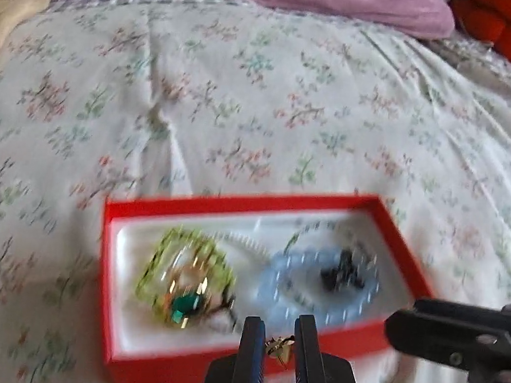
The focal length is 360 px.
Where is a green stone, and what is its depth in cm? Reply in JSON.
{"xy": [186, 306], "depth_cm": 16.2}
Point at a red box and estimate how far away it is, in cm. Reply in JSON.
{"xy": [142, 373], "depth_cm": 14.8}
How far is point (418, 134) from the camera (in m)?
0.405
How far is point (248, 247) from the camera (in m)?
0.215
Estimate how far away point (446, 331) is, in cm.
12.6
